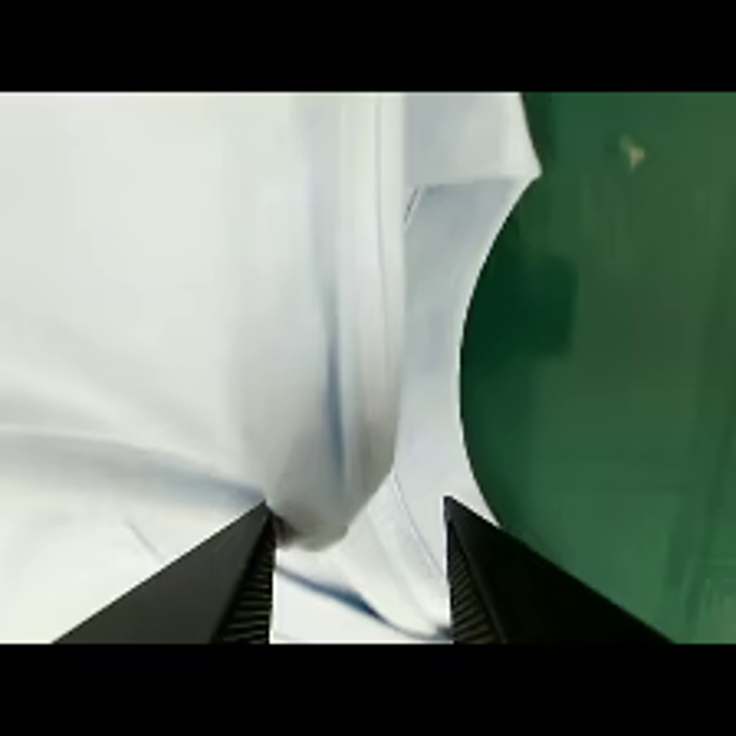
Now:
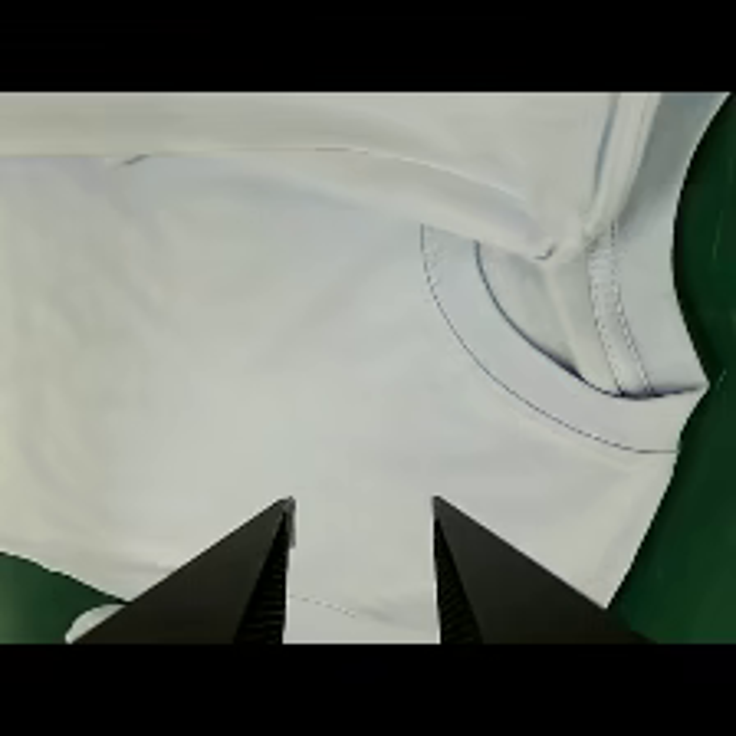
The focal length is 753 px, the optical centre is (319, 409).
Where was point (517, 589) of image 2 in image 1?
on the gripper
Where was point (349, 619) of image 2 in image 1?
out of view
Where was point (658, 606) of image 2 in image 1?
out of view
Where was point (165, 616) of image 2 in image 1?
on the gripper
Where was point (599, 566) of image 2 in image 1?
out of view
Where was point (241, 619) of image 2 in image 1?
on the gripper
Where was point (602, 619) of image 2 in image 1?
on the gripper
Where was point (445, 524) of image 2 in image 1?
on the gripper
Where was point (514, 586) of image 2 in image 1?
on the gripper
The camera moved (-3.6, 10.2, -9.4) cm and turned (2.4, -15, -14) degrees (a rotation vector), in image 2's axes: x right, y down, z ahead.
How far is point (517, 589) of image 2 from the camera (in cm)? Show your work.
In image 1: it moves with the camera, so can't triangulate
Estimated depth ≈ 11.8 cm
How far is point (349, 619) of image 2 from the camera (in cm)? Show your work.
In image 1: out of view, so can't triangulate
Estimated depth ≈ 41.6 cm
